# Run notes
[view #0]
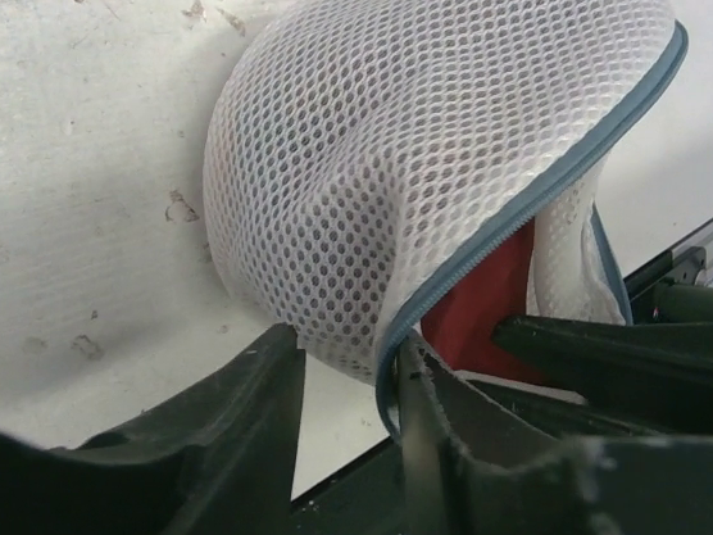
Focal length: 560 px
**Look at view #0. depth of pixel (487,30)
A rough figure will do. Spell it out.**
Six inches

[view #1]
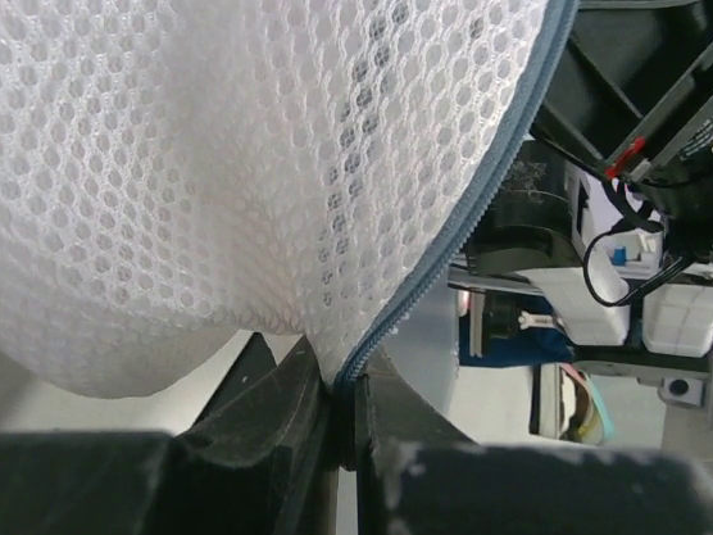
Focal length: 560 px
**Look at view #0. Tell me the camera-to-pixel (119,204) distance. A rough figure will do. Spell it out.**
Eight inches

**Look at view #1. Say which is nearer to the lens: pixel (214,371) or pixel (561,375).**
Pixel (214,371)

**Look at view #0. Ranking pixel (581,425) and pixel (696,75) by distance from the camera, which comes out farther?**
Pixel (696,75)

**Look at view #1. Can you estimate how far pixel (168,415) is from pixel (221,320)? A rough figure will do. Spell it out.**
Three inches

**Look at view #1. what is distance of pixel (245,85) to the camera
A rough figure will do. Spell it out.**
Four inches

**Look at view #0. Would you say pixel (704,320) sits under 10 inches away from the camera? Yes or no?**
No

